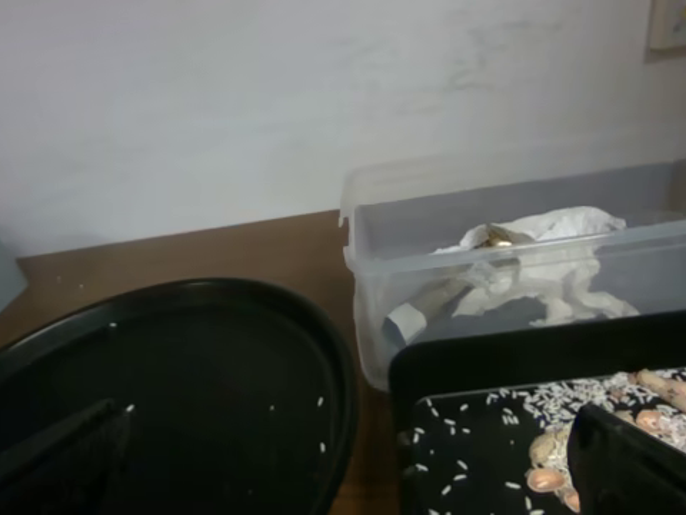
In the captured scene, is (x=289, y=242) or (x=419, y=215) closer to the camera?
(x=419, y=215)

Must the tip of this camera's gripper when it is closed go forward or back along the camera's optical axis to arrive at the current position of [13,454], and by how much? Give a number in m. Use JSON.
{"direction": "back", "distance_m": 0.026}

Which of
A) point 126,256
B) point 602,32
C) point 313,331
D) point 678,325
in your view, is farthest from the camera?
point 126,256

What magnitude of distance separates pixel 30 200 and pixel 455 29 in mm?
596

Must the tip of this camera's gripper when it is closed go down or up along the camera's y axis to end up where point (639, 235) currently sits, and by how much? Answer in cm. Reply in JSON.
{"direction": "up", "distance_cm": 4.7}

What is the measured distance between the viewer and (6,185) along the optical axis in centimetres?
62.5

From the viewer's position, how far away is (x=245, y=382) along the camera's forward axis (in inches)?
14.17

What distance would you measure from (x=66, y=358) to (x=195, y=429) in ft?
0.61

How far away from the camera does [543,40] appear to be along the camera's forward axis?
0.52 metres

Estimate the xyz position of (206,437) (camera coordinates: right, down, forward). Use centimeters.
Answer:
(-9.4, 12.3, 31.8)

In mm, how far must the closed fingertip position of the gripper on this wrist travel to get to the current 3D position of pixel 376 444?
218

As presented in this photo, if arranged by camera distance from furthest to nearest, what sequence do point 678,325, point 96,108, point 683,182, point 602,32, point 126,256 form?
1. point 126,256
2. point 96,108
3. point 602,32
4. point 683,182
5. point 678,325

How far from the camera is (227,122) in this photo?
0.58m

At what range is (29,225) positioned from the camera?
653 mm

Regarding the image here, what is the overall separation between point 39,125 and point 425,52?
48.7cm

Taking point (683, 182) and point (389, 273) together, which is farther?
point (683, 182)

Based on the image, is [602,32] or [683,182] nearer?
[683,182]

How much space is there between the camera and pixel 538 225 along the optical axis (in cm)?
42.8

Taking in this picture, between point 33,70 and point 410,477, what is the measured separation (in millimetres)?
610

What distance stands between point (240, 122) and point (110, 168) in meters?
0.19

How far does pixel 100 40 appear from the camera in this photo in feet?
1.76

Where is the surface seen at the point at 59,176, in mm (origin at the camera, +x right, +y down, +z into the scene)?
(-378, -108, 618)

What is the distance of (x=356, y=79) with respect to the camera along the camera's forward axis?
55.0cm

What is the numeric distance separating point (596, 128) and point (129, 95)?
0.58 metres

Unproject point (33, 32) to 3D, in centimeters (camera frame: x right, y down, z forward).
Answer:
(-35.7, -26.0, 53.3)

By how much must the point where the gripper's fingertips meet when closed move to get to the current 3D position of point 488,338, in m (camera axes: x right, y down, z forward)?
(0.094, 0.018, 0.208)

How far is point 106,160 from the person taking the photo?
606 millimetres
